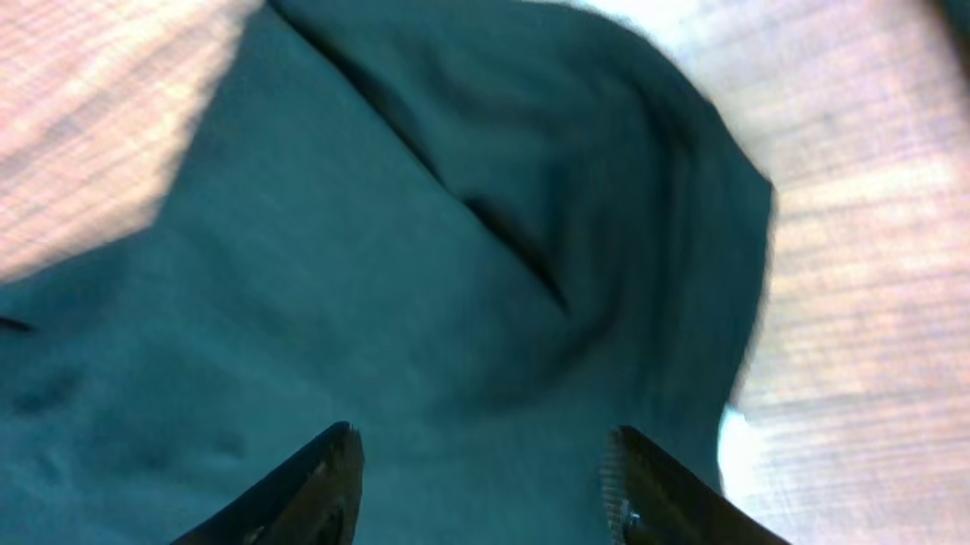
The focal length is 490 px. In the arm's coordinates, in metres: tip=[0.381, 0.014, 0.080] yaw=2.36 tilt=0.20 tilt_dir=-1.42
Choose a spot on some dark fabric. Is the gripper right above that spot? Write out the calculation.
Dark fabric: pixel (446, 259)
Going straight down, the gripper lands at: (520, 294)
Error right in the image ≈ -0.028 m
Error up in the image ≈ 0.011 m
Image right, in the arm's axes = (cos(yaw), sin(yaw)) = (cos(2.36), sin(2.36)) = (-0.710, 0.704)
Image up, in the arm's axes = (-sin(yaw), cos(yaw)) = (-0.704, -0.710)
Move = error right × image right + error up × image up = -0.028 × (-0.710, 0.704) + 0.011 × (-0.704, -0.710) = (0.012, -0.028) m
Goal = tip + move = (0.381, 0.014) + (0.012, -0.028) = (0.393, -0.014) m
Length of the move = √(0.012² + (-0.028)²) = 0.030 m
Lined up (within 0.02 m)? 0.030 ≥ 0.02, so no
